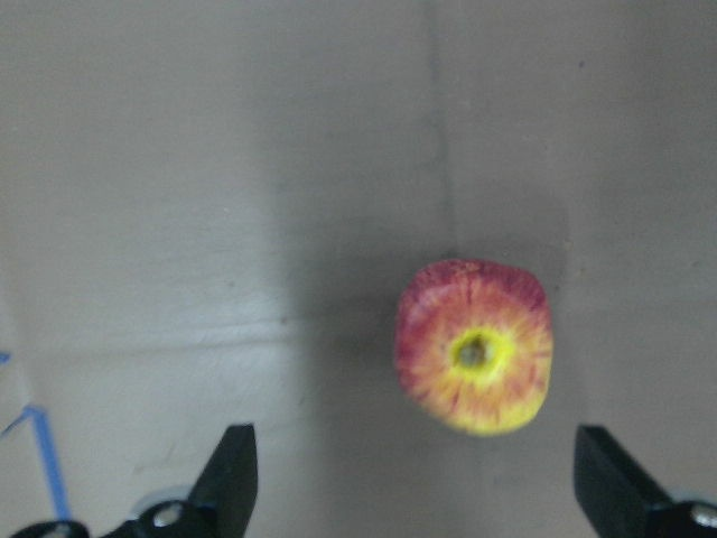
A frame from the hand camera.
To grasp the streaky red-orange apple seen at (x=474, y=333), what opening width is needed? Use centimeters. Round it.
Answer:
5
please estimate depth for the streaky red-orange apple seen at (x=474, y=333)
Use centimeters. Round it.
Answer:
16
